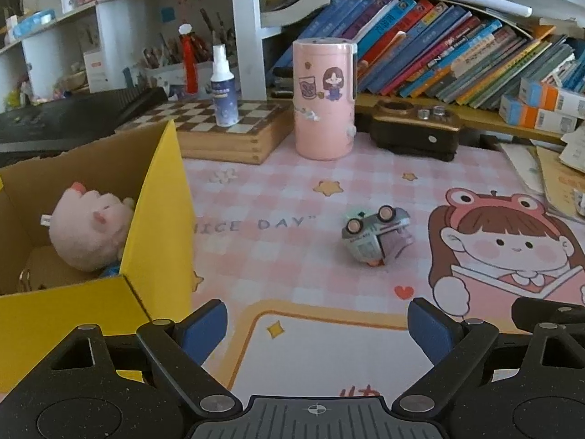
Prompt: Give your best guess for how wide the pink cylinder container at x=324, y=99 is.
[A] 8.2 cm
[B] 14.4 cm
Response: [A] 8.2 cm

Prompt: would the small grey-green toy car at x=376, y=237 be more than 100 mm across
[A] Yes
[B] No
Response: [B] No

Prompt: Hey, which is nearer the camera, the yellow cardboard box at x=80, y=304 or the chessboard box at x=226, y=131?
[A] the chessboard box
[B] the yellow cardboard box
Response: [B] the yellow cardboard box

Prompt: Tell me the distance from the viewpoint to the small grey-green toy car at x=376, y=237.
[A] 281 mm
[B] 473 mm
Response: [A] 281 mm

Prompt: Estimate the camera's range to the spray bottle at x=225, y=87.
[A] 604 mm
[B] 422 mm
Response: [B] 422 mm

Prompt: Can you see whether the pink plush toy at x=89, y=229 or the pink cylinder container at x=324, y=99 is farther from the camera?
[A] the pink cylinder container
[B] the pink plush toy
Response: [A] the pink cylinder container

